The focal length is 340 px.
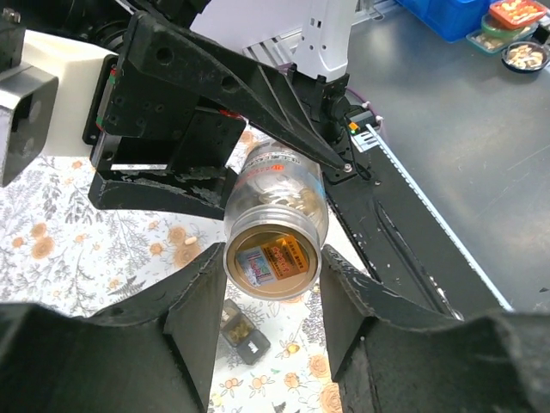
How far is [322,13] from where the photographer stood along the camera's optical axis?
15.67 inches

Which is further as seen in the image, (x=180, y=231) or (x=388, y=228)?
(x=180, y=231)

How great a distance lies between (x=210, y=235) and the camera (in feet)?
1.758

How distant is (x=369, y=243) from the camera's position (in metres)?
0.491

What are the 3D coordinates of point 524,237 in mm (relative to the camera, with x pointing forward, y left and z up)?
(462, -346, -38)

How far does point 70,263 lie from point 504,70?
83.7cm

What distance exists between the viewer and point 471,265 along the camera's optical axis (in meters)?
0.453

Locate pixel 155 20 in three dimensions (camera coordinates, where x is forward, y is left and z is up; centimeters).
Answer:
(14.0, 5.1, 8.0)

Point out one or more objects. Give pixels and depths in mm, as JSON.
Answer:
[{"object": "small dark pill organizer", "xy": [239, 329], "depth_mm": 441}, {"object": "loose pill", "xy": [191, 241], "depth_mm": 535}]

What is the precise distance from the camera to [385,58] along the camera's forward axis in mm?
670

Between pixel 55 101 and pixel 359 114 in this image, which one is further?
pixel 359 114

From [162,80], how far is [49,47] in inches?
1.89

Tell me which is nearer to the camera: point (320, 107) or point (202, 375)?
point (202, 375)

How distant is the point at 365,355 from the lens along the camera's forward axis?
0.240 ft

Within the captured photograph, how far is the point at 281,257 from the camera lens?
0.131 m

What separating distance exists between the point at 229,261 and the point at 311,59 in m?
0.383

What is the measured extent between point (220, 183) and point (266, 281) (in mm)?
105

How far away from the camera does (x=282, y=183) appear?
149 millimetres
